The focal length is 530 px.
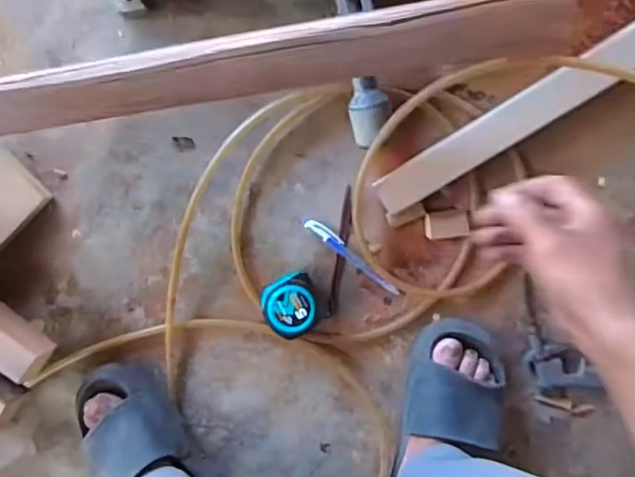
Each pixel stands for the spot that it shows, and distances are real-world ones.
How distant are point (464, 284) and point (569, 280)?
8.03 inches

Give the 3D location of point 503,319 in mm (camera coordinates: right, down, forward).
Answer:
(206, 90, 600)

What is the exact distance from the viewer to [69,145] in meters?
0.56

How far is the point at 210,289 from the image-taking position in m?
0.59

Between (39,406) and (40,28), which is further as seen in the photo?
(39,406)

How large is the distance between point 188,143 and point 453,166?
279mm

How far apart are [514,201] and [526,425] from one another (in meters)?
0.32

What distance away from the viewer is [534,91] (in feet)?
1.75

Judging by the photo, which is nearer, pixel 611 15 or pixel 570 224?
pixel 570 224

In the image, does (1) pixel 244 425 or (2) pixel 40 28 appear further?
(1) pixel 244 425

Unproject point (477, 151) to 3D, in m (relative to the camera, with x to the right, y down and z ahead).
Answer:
(0.161, -0.087, 0.545)

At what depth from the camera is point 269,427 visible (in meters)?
0.61

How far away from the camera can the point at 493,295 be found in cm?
59.6

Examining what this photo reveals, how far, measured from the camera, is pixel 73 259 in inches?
22.88

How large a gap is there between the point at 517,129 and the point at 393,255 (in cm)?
17.9

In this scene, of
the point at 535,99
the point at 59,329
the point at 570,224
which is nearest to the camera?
the point at 570,224

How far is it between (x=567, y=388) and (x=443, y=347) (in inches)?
6.42

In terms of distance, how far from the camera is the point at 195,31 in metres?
0.56

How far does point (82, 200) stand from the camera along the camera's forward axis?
0.57 m

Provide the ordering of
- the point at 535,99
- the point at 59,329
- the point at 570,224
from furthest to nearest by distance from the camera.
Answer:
the point at 59,329 → the point at 535,99 → the point at 570,224

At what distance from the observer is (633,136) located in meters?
0.56

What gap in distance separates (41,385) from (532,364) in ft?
1.83

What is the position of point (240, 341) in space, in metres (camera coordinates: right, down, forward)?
(-0.088, 0.117, 0.596)
